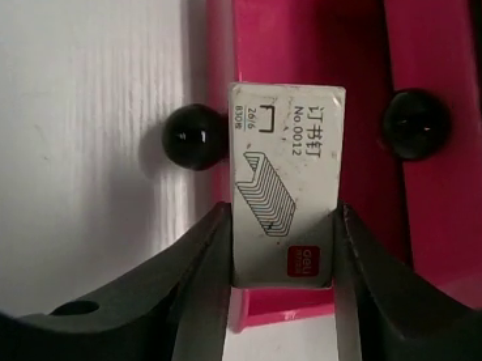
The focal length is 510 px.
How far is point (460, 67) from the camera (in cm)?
19.7
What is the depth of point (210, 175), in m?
0.263
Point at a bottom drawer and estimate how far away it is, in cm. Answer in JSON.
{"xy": [281, 20], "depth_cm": 27.6}
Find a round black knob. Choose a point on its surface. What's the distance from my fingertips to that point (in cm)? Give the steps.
Where the fingertips would meet: pixel (284, 215), depth ≈ 14.9 cm
Round black knob: pixel (191, 137), depth ≈ 22.3 cm
Ahead = object depth - fingertip depth = 22.3 - 14.9 = 7.4 cm
Right of the fingertips ≈ -4.4 cm
Down from the fingertips ≈ -2.5 cm
Straight-line distance = √(ahead² + right² + down²) = √(7.4² + (-4.4)² + (-2.5)²) = 9.0 cm
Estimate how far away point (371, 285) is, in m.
0.087
